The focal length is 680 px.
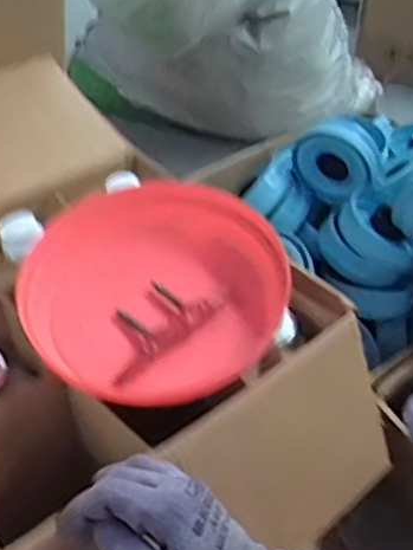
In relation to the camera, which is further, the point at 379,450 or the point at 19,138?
the point at 19,138

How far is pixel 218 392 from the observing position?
0.560 metres

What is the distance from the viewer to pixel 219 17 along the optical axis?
1487 mm

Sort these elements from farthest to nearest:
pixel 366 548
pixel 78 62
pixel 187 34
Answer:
pixel 78 62, pixel 187 34, pixel 366 548

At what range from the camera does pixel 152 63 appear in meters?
1.679

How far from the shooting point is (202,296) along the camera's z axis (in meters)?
0.611

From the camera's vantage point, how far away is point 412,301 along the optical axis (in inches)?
38.47

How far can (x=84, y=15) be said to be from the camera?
1786 mm

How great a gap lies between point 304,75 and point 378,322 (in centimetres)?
87.6

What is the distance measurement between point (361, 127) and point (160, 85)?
0.864m

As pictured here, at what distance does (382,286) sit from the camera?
94.9 cm

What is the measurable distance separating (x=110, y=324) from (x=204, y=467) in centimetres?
14.7

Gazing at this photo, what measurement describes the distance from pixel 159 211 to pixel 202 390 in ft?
0.668

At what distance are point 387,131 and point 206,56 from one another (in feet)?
1.929

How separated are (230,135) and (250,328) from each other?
1288 mm

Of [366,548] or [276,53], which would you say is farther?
[276,53]

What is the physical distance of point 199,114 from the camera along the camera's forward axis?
1764mm

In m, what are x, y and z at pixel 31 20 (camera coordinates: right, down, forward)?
(-0.207, -0.301, 0.811)

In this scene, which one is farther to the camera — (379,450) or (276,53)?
(276,53)

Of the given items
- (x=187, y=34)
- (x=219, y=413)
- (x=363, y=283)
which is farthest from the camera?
(x=187, y=34)

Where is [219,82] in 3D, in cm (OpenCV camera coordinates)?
(3.2, -46.8, 164.6)

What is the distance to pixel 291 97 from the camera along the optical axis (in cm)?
167.3

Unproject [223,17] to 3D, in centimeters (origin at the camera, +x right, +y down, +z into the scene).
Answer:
(3.7, -56.6, 148.5)
